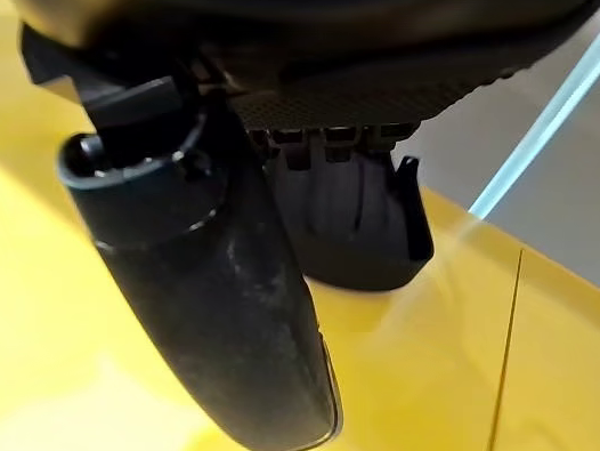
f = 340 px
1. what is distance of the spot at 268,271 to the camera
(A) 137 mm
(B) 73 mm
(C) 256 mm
B
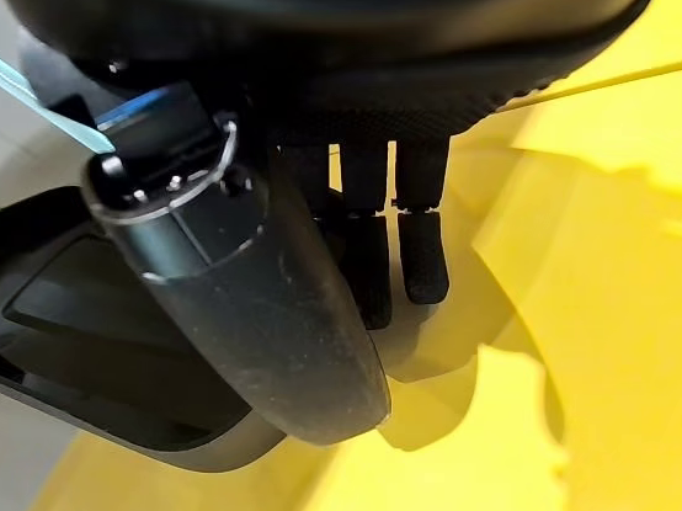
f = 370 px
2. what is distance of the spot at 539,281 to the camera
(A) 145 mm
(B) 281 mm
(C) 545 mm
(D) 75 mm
A
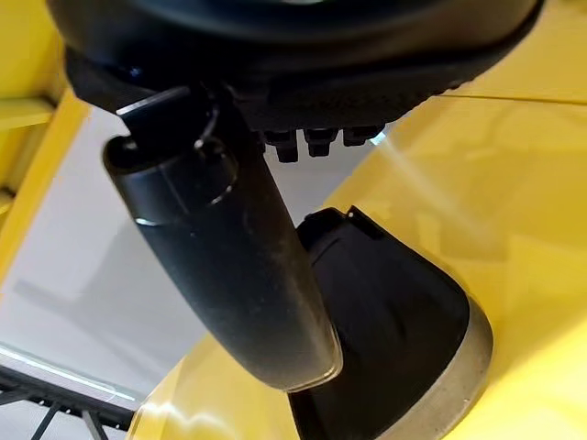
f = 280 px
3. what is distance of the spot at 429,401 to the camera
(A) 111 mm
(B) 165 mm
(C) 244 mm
B
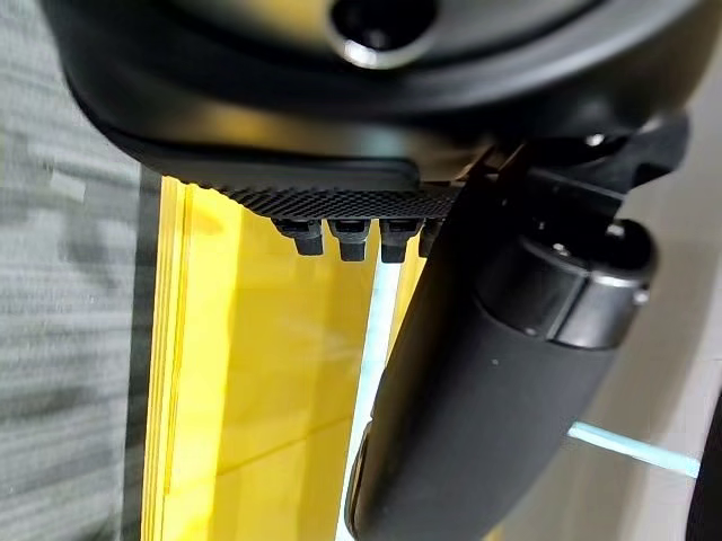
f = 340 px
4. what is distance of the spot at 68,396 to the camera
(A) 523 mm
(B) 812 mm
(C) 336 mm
A
